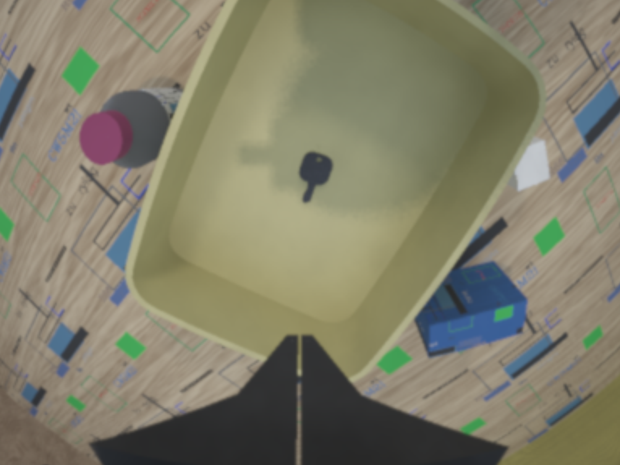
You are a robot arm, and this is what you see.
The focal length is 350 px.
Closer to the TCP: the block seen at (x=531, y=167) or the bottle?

The bottle.

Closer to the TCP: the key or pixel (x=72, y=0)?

The key.

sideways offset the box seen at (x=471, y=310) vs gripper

Right 14 cm.

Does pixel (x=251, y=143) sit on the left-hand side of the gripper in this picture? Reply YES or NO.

YES.

